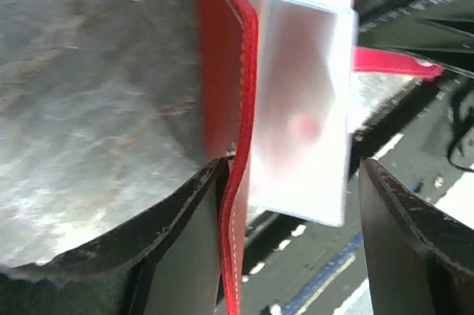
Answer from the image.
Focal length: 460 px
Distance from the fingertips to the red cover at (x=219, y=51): 53 mm.
